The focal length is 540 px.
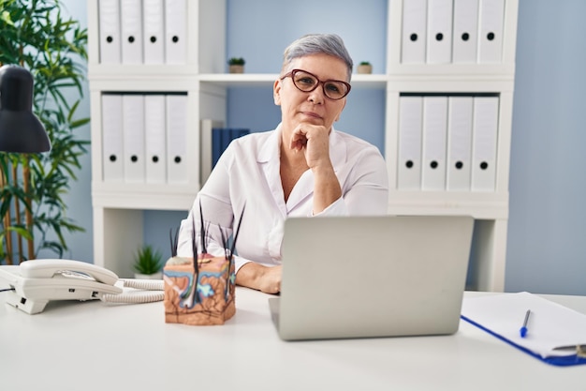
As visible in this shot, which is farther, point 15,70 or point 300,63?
point 300,63

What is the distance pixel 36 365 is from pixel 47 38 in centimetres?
194

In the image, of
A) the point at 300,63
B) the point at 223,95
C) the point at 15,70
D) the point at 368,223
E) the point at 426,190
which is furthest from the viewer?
the point at 223,95

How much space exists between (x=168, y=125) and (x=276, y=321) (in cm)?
140

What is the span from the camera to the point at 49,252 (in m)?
2.76

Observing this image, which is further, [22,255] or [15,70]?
[22,255]

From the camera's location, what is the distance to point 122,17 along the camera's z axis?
2170 mm

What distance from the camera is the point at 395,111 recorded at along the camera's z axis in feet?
6.82

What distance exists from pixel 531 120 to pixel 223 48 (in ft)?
4.58

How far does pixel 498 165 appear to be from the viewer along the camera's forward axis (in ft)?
6.79

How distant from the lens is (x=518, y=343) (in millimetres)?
899

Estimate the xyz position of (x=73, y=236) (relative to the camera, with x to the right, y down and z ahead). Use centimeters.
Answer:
(-109, 20, 270)

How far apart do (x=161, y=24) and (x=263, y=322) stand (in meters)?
1.53

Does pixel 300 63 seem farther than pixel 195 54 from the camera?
No

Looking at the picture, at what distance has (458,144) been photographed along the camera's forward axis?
2.07m

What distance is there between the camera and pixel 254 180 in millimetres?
1601

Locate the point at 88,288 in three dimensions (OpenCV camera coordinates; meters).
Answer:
(-0.41, 0.18, 1.09)

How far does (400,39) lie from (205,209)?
1.03 meters

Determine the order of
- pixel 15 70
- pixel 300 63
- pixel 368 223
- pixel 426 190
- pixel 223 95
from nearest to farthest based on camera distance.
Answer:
pixel 368 223 < pixel 15 70 < pixel 300 63 < pixel 426 190 < pixel 223 95

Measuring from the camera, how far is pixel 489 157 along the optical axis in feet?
6.80

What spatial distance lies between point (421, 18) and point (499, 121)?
49 cm

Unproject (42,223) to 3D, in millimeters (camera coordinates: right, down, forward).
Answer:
(-1254, 141, 2729)

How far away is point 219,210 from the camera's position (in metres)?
1.60
